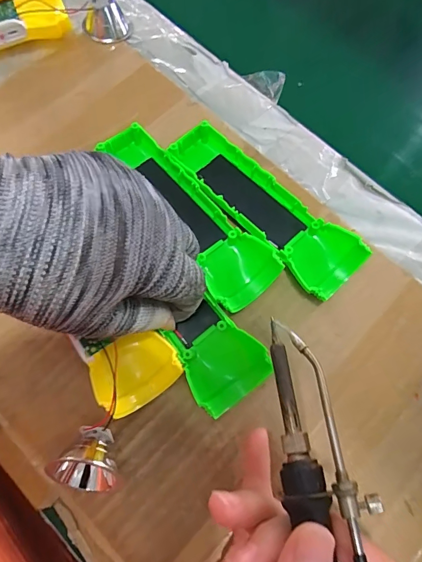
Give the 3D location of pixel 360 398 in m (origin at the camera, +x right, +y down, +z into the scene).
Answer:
(0.099, 0.078, 0.256)

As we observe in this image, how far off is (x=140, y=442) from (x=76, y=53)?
0.325 metres

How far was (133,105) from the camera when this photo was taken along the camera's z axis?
1.050 ft

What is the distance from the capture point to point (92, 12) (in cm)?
32.8

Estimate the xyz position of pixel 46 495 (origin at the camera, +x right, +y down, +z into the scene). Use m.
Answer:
(-0.101, 0.131, 0.236)

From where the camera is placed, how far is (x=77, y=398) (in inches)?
9.91

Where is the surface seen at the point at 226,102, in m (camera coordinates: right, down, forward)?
(0.014, -0.155, 0.334)

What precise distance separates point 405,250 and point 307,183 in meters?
0.092

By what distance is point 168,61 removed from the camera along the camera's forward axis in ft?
1.127

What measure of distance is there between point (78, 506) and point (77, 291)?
0.152m

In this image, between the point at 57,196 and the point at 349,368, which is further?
the point at 349,368

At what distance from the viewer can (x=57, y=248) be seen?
0.515ft

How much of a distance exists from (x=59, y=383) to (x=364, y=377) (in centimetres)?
20.4

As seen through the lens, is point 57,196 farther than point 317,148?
No

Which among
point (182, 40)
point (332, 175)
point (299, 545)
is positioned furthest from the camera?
point (182, 40)

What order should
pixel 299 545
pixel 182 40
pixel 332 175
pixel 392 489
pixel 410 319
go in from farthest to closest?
pixel 182 40 → pixel 332 175 → pixel 410 319 → pixel 392 489 → pixel 299 545

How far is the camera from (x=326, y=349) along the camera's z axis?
26.8 centimetres

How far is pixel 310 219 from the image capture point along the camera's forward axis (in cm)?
27.6

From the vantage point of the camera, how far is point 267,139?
0.326 metres

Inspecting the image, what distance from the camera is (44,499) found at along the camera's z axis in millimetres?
236

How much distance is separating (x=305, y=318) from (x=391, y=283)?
72 millimetres

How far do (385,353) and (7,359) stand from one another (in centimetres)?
25.7
